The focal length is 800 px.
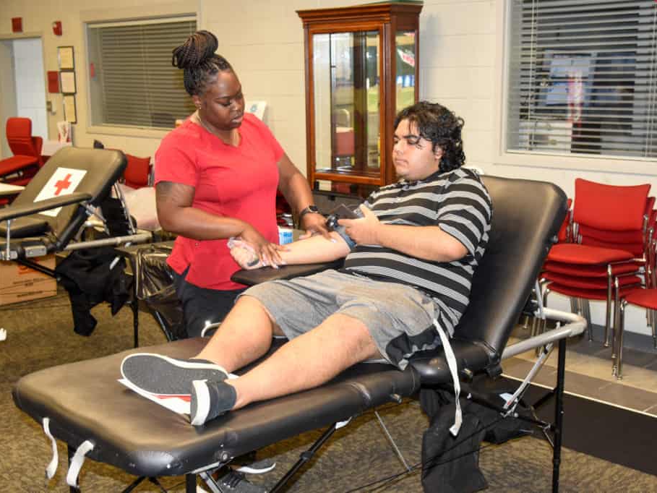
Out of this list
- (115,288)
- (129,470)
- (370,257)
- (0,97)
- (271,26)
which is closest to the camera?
(129,470)

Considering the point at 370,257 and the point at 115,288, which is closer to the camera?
the point at 370,257

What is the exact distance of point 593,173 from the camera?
4.07m

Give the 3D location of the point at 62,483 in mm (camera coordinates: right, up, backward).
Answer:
(-878, -783, -2628)

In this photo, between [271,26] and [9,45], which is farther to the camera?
[9,45]

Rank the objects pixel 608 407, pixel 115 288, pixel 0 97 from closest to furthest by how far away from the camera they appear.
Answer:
pixel 608 407 < pixel 115 288 < pixel 0 97

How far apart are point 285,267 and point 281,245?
114mm

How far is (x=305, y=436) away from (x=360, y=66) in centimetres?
245

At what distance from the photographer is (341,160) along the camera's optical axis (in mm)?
4934

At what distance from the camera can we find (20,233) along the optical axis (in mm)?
3603

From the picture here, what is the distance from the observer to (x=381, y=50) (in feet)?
14.5

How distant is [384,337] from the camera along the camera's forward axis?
2.04m

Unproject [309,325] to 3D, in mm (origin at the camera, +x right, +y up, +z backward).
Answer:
(-52, -218, -2201)

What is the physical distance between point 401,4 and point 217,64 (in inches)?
91.5

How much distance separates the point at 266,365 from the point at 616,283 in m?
2.26

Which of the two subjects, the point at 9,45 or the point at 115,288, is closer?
the point at 115,288

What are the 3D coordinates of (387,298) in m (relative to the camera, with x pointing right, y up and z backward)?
(0.16, -0.14, -2.12)

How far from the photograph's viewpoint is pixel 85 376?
189 cm

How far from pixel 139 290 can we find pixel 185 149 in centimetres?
73

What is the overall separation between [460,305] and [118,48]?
594 cm

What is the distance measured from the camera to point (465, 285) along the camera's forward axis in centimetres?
225

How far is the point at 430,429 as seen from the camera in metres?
2.36

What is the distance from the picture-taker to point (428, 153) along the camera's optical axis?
2362mm
